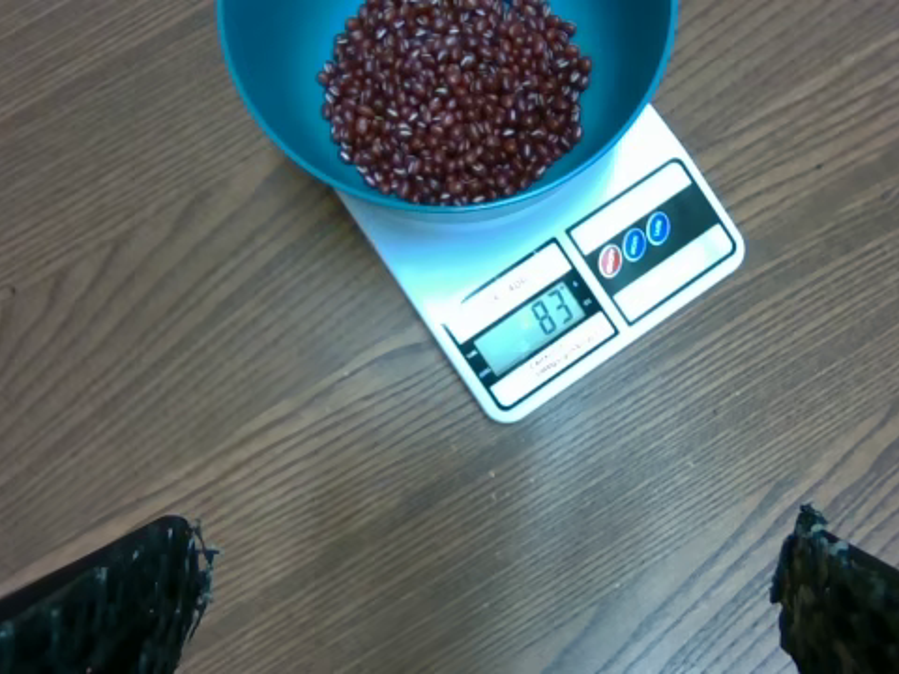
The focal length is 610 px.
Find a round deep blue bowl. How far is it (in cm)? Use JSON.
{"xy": [276, 30], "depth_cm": 24.9}
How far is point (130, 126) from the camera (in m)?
0.318
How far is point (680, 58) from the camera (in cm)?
32.6
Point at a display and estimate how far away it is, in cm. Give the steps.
Pixel: (551, 315)
Opposite edges: (485, 358), (576, 298)
Span in pixels = √((576 − 485)² + (358 − 298)²) = 109 px
Actual span ≈ 5.2 cm
Depth = focal length × actual span ÷ span in pixels = 610 × 5.2 ÷ 109 = 29.1 cm
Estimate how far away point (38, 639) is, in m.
0.064
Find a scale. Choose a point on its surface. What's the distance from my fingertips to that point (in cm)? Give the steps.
Where the fingertips would meet: at (490, 554), depth ≈ 9.5 cm
Scale: at (542, 279), depth ≈ 29.0 cm
Ahead = object depth − fingertip depth = 29.0 − 9.5 = 19.5 cm
Right of the fingertips ≈ 2.3 cm
Down from the fingertips ≈ -6.2 cm
Straight-line distance = √(ahead² + right² + down²) = √(19.5² + 2.3² + (-6.2)²) = 20.6 cm
